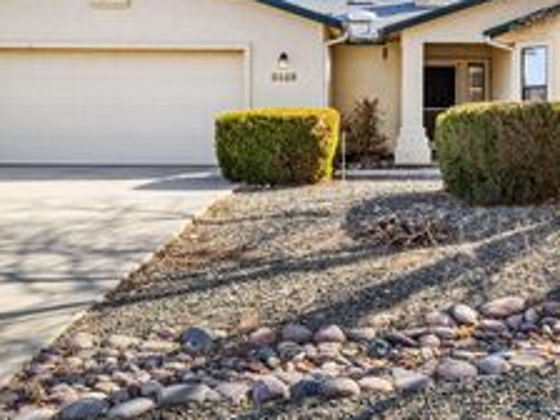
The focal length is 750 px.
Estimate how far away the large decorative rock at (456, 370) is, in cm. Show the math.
Edges: (434, 371), (477, 371)
True size ≈ 20.3 cm
Apparent size = 477 - 434 = 43 px
Distance = focal length * true size / apparent size = 750 * 20.3 / 43 = 354.1 cm
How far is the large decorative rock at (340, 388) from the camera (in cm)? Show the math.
Edges: (320, 387), (360, 387)
True size ≈ 18.2 cm
Apparent size = 360 - 320 = 40 px
Distance = focal length * true size / apparent size = 750 * 18.2 / 40 = 341.2 cm
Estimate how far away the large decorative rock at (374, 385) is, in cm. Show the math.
Edges: (358, 384), (394, 384)
True size ≈ 16.4 cm
Apparent size = 394 - 358 = 36 px
Distance = focal length * true size / apparent size = 750 * 16.4 / 36 = 341.7 cm
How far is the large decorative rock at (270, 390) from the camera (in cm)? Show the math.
Edges: (250, 389), (288, 389)
True size ≈ 17.1 cm
Apparent size = 288 - 250 = 38 px
Distance = focal length * true size / apparent size = 750 * 17.1 / 38 = 337.5 cm
